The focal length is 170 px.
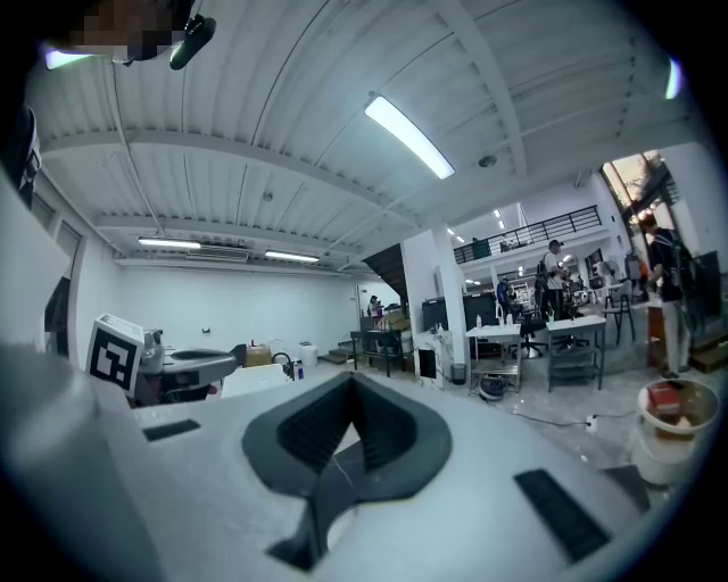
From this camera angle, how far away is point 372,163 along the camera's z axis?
5.733ft

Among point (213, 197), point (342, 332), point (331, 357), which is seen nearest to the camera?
point (213, 197)

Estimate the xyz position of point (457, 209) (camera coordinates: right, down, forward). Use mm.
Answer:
(1685, -1345, 2474)

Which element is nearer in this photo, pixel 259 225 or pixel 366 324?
pixel 259 225

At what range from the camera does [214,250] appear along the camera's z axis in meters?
2.826

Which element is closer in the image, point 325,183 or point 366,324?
point 325,183

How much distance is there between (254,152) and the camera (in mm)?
1256

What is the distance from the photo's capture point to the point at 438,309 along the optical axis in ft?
9.608

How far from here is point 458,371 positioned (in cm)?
222.7

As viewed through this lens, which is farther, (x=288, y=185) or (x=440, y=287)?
(x=440, y=287)

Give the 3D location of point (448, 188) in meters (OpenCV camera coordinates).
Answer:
(1.398, -1.556, 2.208)

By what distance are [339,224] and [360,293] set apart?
2971mm

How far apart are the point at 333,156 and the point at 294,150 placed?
1.419 feet

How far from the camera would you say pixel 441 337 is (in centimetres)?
228.7

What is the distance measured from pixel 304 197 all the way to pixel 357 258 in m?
2.329

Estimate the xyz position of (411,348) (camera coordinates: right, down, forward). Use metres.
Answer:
(1.136, 1.219, 3.399)

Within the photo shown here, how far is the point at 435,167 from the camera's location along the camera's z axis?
1.446 meters

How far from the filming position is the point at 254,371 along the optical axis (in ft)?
6.370

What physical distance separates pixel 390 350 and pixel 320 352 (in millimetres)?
2305

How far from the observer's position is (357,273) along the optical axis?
18.180ft

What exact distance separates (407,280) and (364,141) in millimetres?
2613

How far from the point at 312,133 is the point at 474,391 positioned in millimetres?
3519

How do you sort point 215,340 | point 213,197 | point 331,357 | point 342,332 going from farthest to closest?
point 342,332, point 331,357, point 215,340, point 213,197
